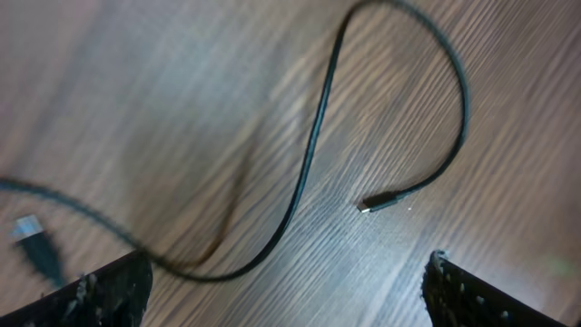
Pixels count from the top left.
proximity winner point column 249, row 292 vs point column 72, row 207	Point column 72, row 207.
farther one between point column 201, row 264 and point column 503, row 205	Point column 503, row 205.
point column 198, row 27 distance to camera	19 centimetres.
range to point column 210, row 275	21 centimetres.
